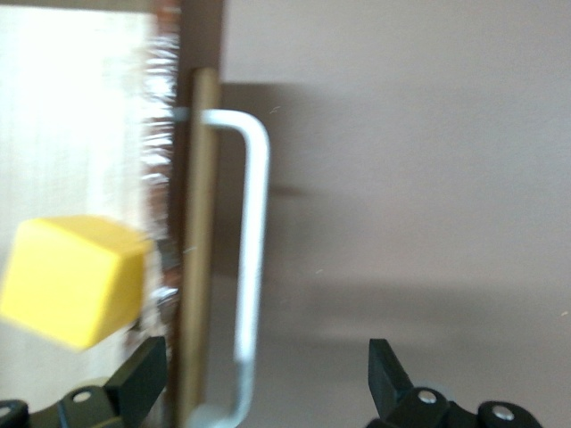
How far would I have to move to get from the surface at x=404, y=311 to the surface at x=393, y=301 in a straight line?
0.013 m.
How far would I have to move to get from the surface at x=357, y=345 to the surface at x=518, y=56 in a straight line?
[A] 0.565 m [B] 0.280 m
[B] 0.280 m
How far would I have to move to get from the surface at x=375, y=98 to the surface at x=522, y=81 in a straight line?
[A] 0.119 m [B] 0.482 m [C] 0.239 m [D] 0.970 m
[A] 0.119 m
